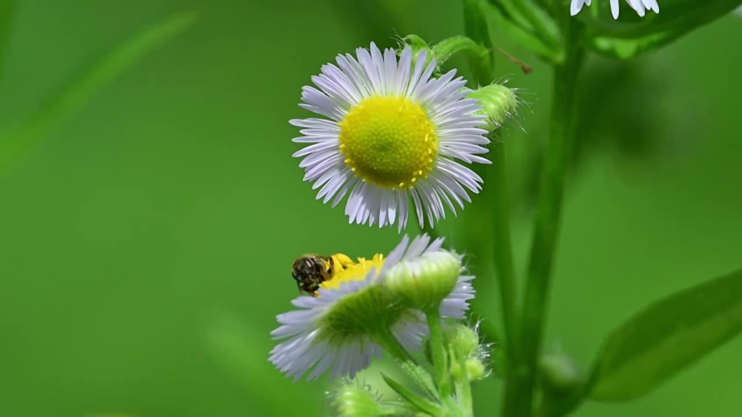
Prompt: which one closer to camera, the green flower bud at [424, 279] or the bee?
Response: green flower bud

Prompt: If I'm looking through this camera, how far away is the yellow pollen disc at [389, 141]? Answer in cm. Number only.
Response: 11.6

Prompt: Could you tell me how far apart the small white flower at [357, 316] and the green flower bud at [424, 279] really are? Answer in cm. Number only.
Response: 0.9

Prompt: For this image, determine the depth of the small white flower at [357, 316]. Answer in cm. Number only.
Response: 10.4

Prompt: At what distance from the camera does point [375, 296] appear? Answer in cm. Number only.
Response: 10.3

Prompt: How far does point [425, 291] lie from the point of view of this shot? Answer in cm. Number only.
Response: 9.8

